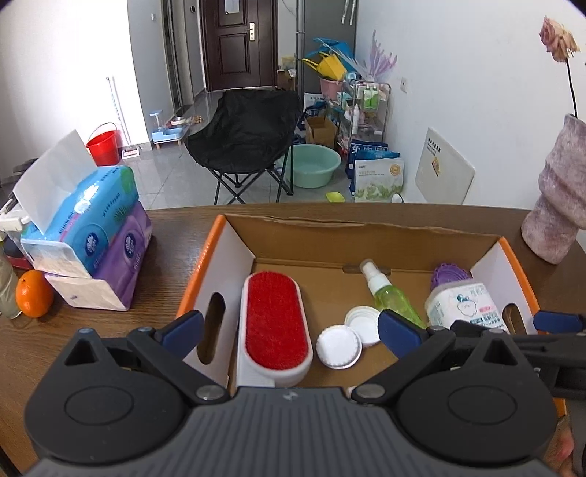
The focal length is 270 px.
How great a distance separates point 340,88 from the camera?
194.1cm

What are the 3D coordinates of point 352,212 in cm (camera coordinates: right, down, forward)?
(8.9, -4.7, 39.4)

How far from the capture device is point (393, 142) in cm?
159.1

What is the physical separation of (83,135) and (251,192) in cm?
205.4

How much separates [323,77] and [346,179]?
3.706 feet

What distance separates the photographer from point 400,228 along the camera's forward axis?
270 millimetres

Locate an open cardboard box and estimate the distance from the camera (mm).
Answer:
(234,252), 281 mm

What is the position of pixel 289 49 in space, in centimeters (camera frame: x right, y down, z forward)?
(-3.4, -297.7, 342.3)

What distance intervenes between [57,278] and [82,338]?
237mm

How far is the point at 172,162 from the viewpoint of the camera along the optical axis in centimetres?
208.6

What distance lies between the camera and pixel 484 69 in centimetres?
65.9

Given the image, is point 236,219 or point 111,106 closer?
point 236,219

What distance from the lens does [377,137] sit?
5.677ft

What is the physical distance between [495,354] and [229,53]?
462.1cm

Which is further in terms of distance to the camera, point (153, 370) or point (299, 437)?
point (153, 370)

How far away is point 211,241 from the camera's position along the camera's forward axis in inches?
9.73

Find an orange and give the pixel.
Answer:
(33,297)

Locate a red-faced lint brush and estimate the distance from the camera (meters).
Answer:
[274,322], 0.211 meters

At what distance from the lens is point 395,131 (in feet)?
5.038
